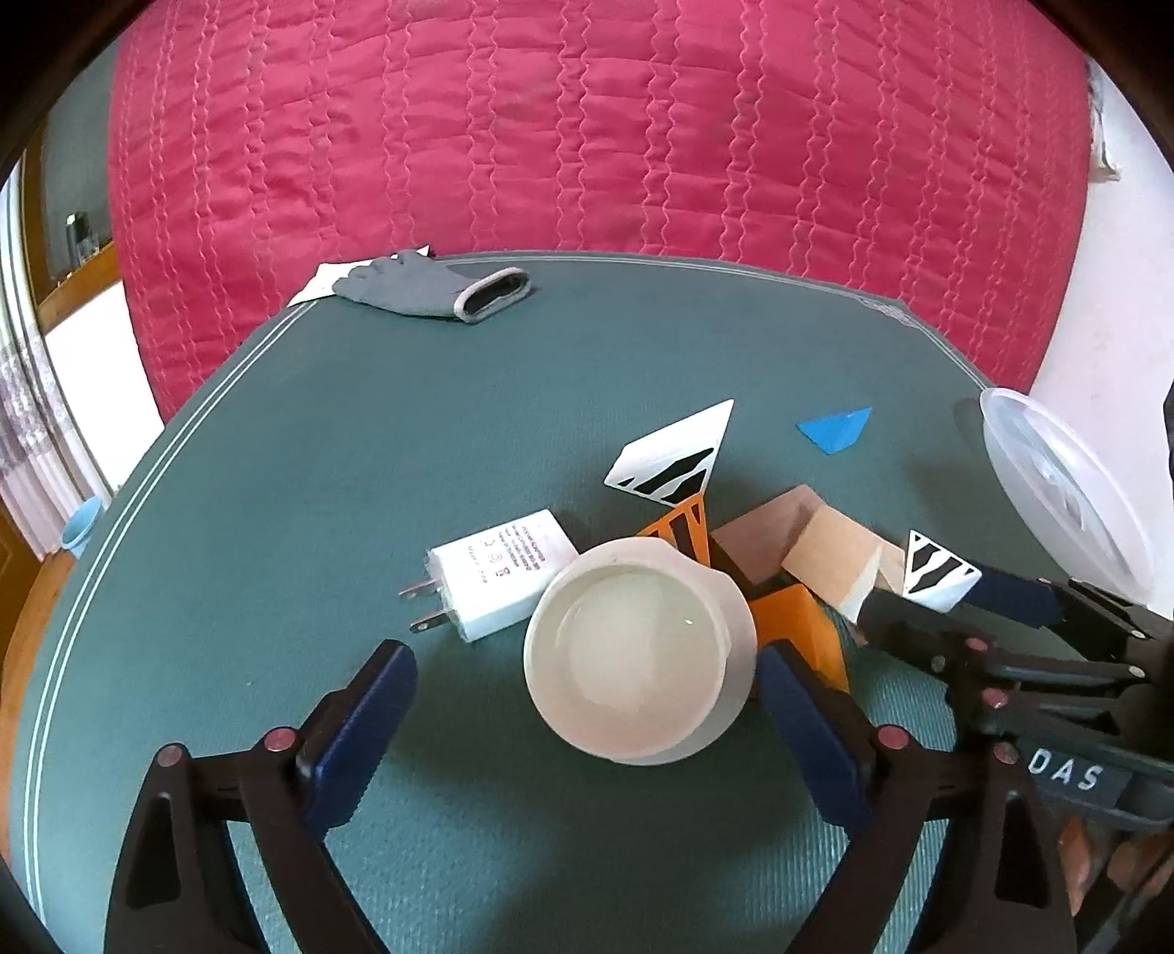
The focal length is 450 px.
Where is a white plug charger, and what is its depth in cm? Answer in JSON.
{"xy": [491, 577], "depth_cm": 13.3}
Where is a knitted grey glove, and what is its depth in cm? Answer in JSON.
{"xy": [409, 282], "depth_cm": 32.5}
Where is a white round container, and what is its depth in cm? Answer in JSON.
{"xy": [637, 657], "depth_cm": 10.8}
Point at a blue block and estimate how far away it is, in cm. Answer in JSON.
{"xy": [833, 432], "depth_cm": 21.1}
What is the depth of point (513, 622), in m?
0.141
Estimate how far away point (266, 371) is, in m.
0.265
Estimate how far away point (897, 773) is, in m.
0.054
